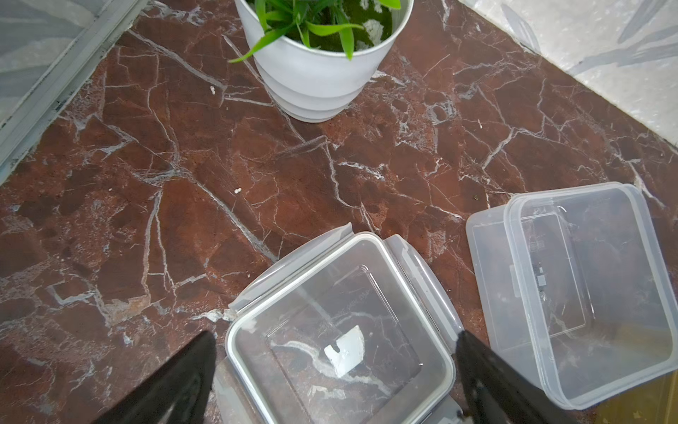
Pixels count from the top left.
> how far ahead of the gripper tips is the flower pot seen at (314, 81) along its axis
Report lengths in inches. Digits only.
5.2
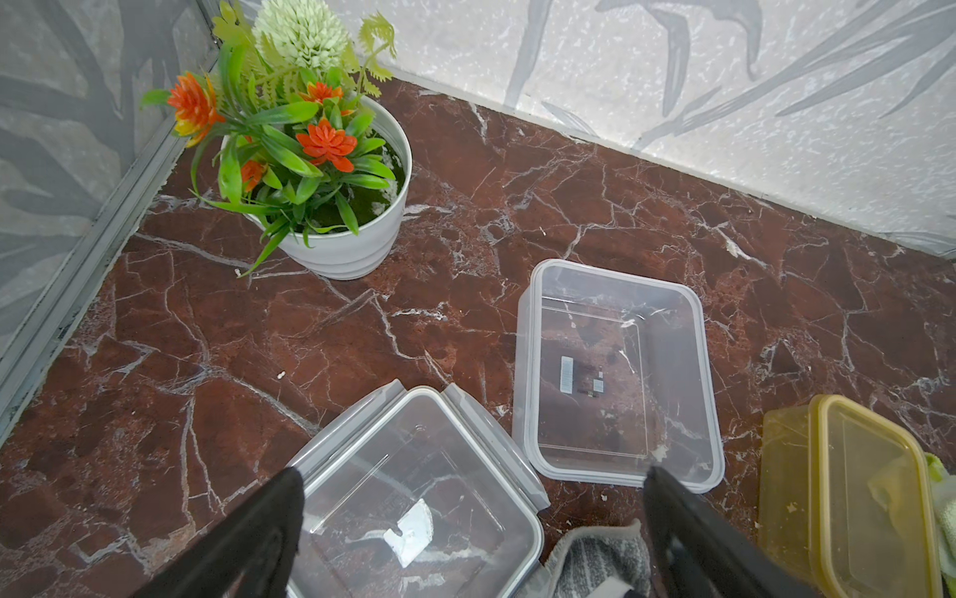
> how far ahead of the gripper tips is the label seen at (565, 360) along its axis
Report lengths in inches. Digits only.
9.0
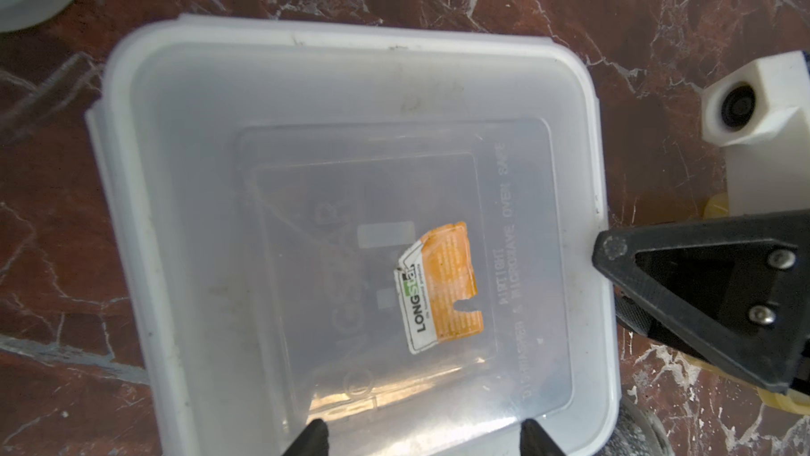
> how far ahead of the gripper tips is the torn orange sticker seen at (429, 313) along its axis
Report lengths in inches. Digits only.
2.2
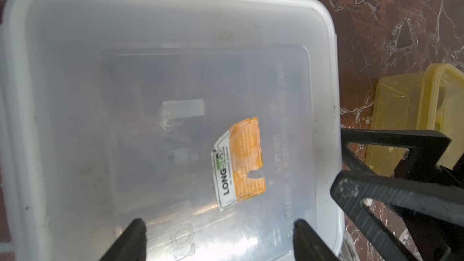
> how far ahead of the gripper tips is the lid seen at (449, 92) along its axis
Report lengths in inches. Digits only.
7.7
